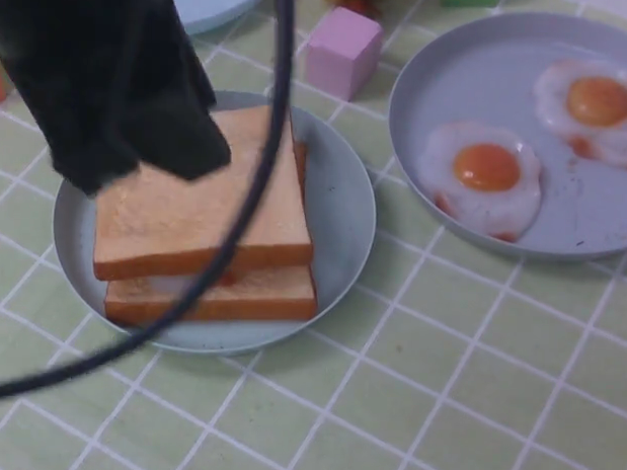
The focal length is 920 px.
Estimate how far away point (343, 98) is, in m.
0.586
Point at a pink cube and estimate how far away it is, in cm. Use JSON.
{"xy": [344, 51], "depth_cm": 56.1}
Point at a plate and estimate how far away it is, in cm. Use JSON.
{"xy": [339, 199], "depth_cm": 54.4}
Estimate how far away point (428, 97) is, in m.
0.578
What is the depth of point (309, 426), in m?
0.480
